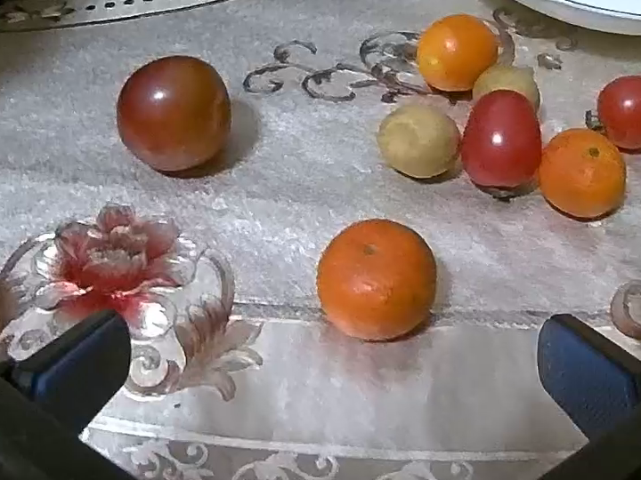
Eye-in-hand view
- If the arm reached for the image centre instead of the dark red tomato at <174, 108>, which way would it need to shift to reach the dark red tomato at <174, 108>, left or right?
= left
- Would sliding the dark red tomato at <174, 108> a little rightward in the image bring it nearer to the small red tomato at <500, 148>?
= yes
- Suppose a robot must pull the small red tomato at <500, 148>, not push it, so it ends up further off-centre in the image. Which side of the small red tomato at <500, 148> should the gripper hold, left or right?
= right
